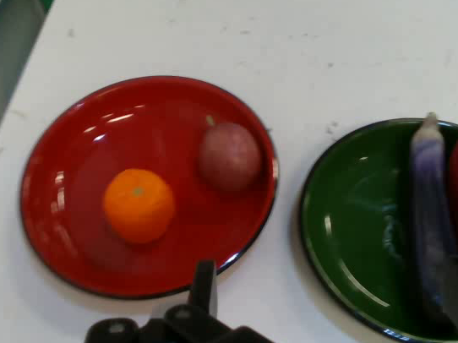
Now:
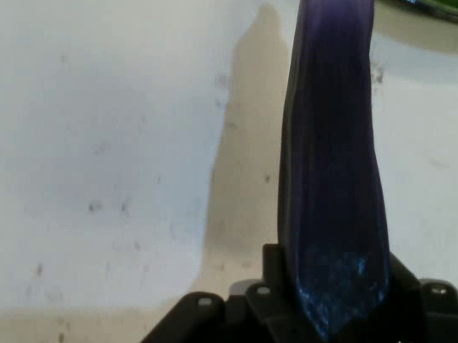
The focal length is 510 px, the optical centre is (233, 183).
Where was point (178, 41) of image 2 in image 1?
out of view
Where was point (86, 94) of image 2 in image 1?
out of view
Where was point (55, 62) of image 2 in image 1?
out of view
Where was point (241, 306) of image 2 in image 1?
on the gripper
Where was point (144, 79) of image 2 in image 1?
out of view
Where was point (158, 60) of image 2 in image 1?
out of view
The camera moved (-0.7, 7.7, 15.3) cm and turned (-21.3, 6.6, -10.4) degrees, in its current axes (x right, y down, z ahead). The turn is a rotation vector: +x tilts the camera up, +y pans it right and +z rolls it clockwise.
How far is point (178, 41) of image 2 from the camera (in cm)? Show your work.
Match in image 1: out of view, so can't triangulate
Depth: about 26.0 cm
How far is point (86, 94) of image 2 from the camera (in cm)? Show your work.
Match in image 1: out of view, so can't triangulate
Depth: about 25.0 cm
